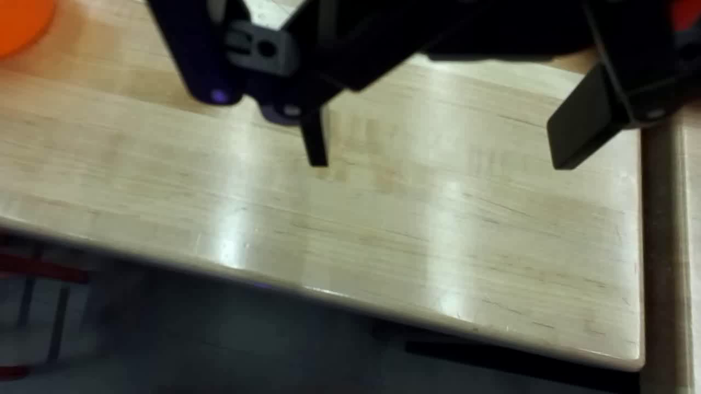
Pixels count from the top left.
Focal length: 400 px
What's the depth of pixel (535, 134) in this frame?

Approx. 30.2 cm.

